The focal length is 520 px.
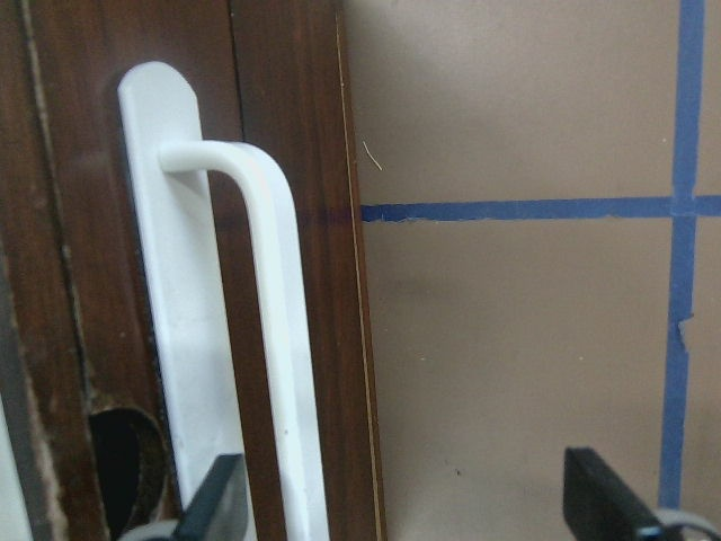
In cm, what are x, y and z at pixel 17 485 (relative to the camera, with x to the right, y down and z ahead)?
(-7.3, 4.5, 10.7)

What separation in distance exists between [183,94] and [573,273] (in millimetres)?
203

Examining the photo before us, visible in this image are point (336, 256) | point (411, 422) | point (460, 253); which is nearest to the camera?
point (336, 256)

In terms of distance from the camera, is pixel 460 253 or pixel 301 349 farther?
pixel 460 253

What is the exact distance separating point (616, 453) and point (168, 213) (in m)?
0.253

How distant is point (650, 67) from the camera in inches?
9.32

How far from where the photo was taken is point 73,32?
117mm

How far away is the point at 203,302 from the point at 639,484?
0.810ft

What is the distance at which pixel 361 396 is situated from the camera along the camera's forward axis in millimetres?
289

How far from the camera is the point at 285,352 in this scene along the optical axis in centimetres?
13.5

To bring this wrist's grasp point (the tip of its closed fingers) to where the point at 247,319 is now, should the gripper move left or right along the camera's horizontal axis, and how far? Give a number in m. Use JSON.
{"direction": "left", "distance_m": 0.052}

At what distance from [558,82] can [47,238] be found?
0.749 ft

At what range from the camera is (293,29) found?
0.723ft

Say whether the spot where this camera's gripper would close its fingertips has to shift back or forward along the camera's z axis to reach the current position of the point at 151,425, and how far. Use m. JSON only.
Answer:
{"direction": "back", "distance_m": 0.020}

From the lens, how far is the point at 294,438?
0.457 feet

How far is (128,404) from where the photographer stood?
0.131 metres

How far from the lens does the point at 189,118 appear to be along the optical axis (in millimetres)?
144

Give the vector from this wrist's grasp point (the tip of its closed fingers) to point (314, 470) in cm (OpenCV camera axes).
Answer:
(-2.6, -0.2, -1.2)

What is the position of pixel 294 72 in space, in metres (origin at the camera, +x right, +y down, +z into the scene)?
(-0.031, -0.082, 0.221)

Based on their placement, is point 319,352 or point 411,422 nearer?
point 319,352

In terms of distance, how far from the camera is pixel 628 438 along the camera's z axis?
10.58 inches

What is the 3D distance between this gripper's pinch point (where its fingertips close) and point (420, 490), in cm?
17.3

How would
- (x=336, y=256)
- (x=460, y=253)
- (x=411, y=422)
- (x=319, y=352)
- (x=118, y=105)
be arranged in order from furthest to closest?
(x=411, y=422)
(x=460, y=253)
(x=336, y=256)
(x=319, y=352)
(x=118, y=105)

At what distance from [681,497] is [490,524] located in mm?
102

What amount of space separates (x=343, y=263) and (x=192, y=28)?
0.451ft

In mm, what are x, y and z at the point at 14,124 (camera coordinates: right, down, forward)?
(-71, -29, 104)

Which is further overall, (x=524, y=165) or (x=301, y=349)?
(x=524, y=165)
